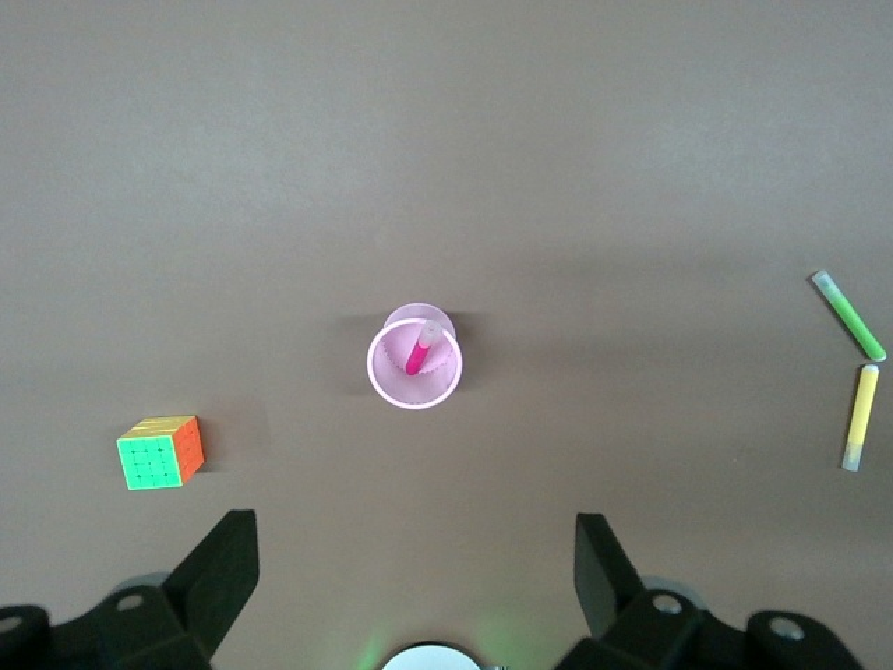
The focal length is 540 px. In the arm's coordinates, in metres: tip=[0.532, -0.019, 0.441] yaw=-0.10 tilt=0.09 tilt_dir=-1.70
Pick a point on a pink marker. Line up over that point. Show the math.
Pink marker: pixel (429, 335)
Going straight down, the gripper lands at: (442, 327)
Offset right in the picture ≈ -0.010 m
Offset up in the picture ≈ 0.008 m
Picture right, in the arm's axes = (cos(yaw), sin(yaw)) = (cos(-0.10), sin(-0.10)) = (0.995, -0.100)
Picture up, in the arm's axes = (-sin(yaw), cos(yaw)) = (0.100, 0.995)
Move = offset right × picture right + offset up × picture up = -0.010 × (0.995, -0.100) + 0.008 × (0.100, 0.995) = (-0.009, 0.009) m
Target = tip + move = (0.532, -0.019) + (-0.009, 0.009) = (0.523, -0.010) m
Length of the move = √((-0.009)² + 0.009²) = 0.013 m
Lined up already (within 0.02 m)? 0.013 < 0.02, so yes
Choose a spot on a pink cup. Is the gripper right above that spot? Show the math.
Pink cup: pixel (426, 390)
Going straight down, the gripper lands at: (442, 327)
Offset right in the picture ≈ -0.016 m
Offset up in the picture ≈ -0.057 m
Picture right, in the arm's axes = (cos(yaw), sin(yaw)) = (cos(-0.10), sin(-0.10)) = (0.995, -0.100)
Picture up, in the arm's axes = (-sin(yaw), cos(yaw)) = (0.100, 0.995)
Move = offset right × picture right + offset up × picture up = -0.016 × (0.995, -0.100) + (-0.057) × (0.100, 0.995) = (-0.022, -0.055) m
Target = tip + move = (0.532, -0.019) + (-0.022, -0.055) = (0.510, -0.074) m
Length of the move = √((-0.022)² + (-0.055)²) = 0.059 m
Lined up (within 0.02 m)? 0.059 ≥ 0.02, so no
